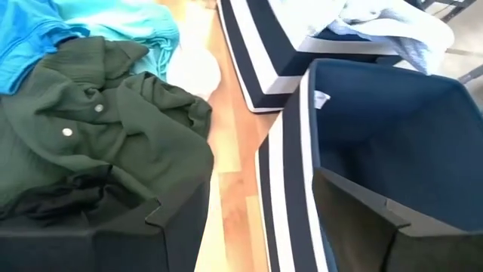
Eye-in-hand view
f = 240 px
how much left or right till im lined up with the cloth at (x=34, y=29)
left by 30.4 cm
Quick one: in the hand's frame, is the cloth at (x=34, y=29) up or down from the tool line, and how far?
up by 7.7 cm
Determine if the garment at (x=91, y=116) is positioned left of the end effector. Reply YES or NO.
YES
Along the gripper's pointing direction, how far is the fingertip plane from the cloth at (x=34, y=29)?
approximately 27.7 cm
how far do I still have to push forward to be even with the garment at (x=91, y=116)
approximately 25.0 cm
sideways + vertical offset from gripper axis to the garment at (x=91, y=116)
left by 23.2 cm; down by 4.3 cm
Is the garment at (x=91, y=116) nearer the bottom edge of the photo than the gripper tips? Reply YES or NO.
NO
